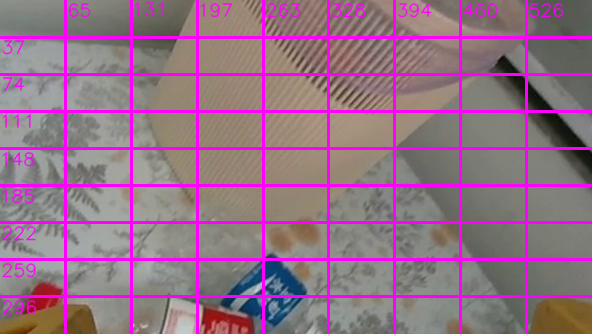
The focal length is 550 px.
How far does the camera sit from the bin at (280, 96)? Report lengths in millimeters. 432mm
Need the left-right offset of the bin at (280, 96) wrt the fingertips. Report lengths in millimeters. left 22mm
